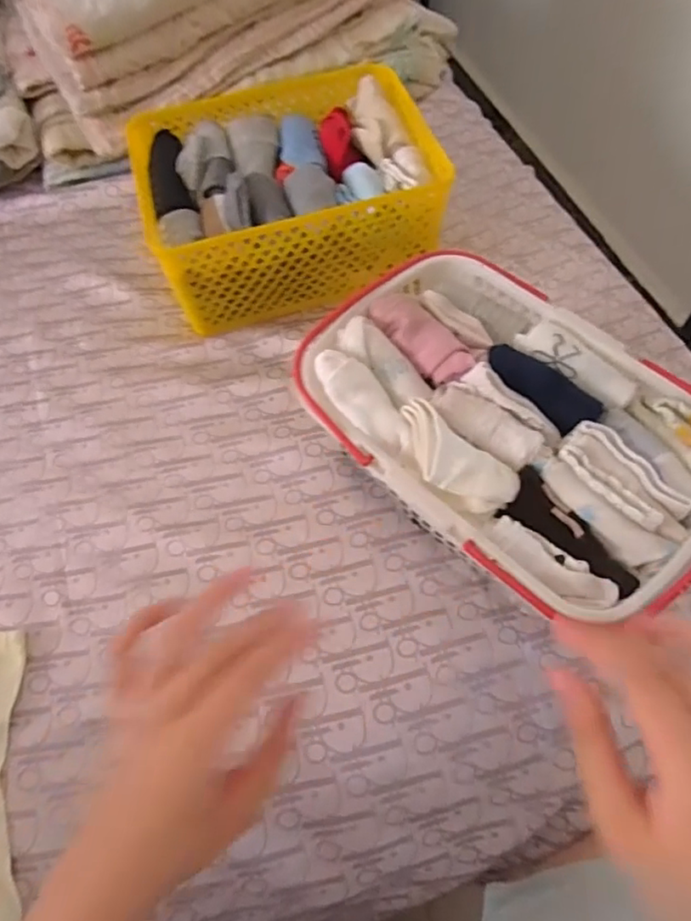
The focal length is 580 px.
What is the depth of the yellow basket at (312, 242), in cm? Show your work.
Endpoints: (143, 234), (452, 162)
Physical span ≈ 32.5 cm
Span in the image = √((452 − 143)² + (234 − 162)²) = 317 px
Depth = focal length × physical span / span in the image = 580 × 32.5 / 317 = 59.5 cm
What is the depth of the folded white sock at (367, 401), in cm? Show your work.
Endpoints: (324, 351), (400, 452)
Physical span ≈ 8.8 cm
Span in the image = √((400 − 324)² + (452 − 351)²) = 126 px
Depth = focal length × physical span / span in the image = 580 × 8.8 / 126 = 40.5 cm
